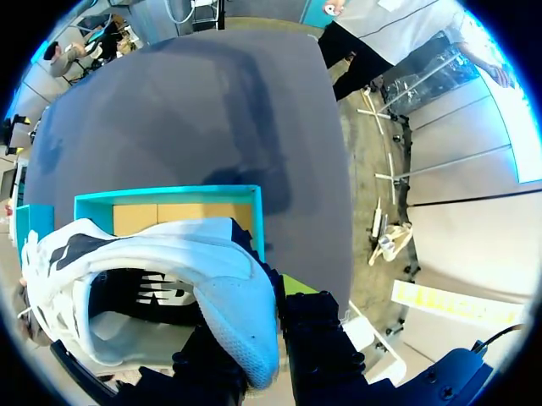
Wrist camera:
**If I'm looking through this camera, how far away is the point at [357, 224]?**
1.25m.

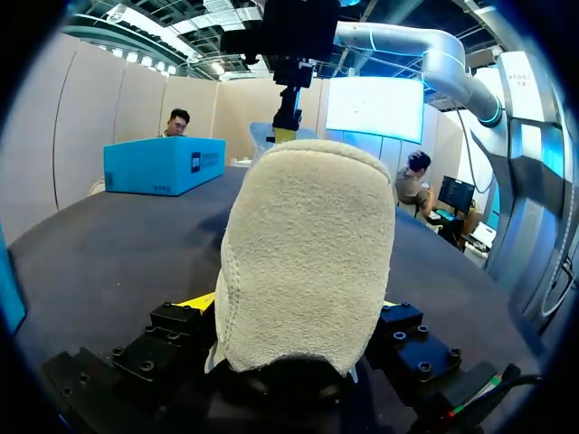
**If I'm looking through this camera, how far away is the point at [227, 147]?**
2.40m.

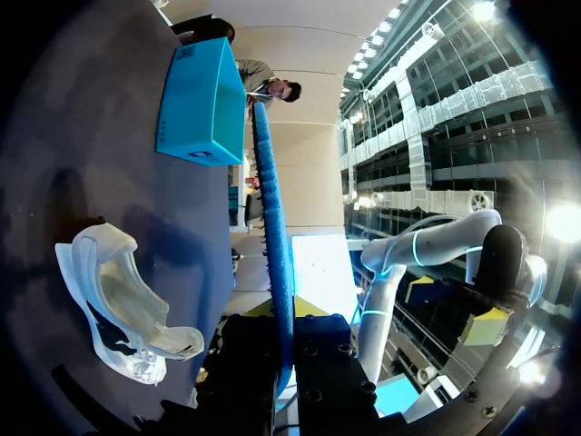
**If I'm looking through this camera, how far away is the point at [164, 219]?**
0.39m.

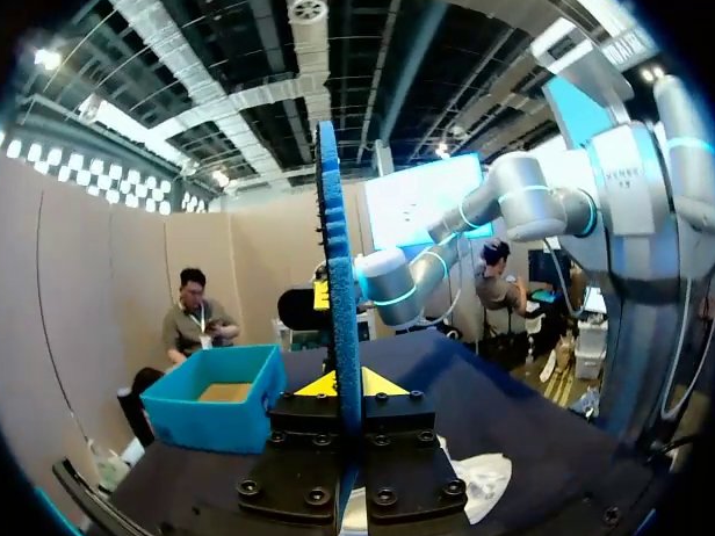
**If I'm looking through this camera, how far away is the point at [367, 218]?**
2.40m.

